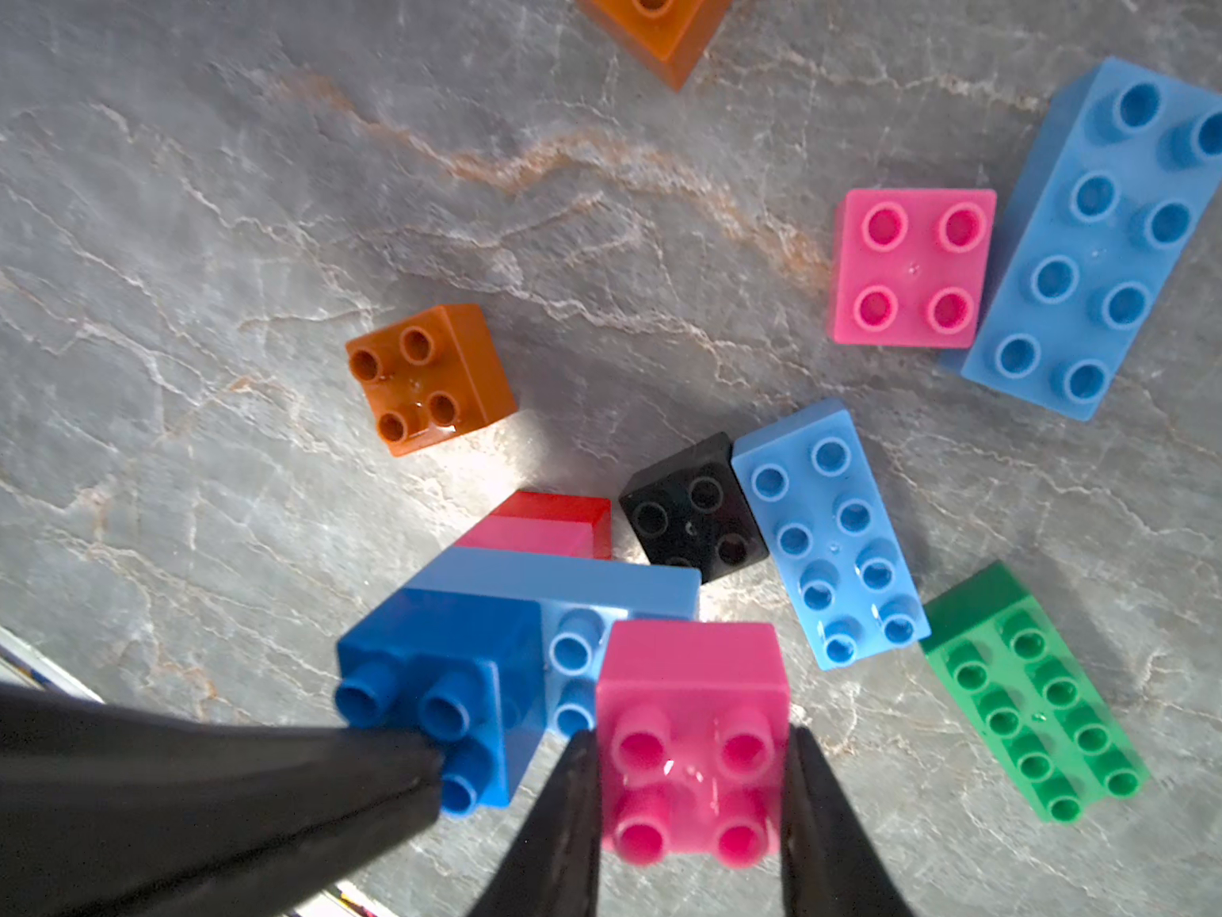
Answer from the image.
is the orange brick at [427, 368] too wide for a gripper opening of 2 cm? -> yes
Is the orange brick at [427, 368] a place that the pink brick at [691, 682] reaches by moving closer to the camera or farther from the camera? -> farther
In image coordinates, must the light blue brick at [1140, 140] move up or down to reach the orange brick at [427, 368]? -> down
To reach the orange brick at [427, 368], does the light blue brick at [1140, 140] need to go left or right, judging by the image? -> left
